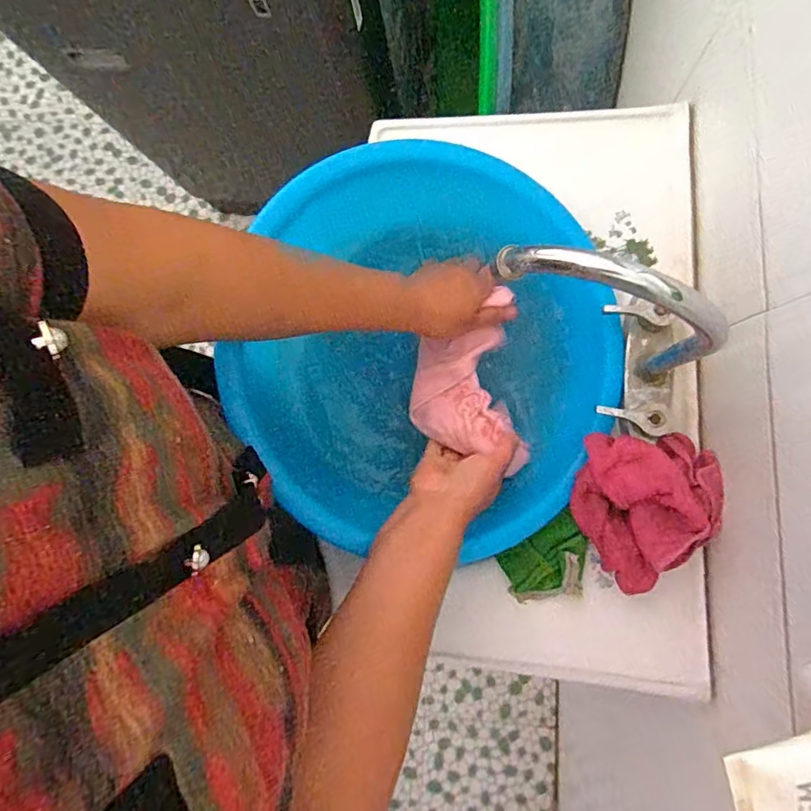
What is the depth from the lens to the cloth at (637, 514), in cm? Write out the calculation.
Edges: (630, 434), (630, 595)
Actual size across the view ≈ 14.2 cm
Size in pixels = 595 − 434 = 161 px
Focal length ≈ 500 px
Depth = focal length × actual size / size in pixels = 500 × 14.2 / 161 = 44.1 cm
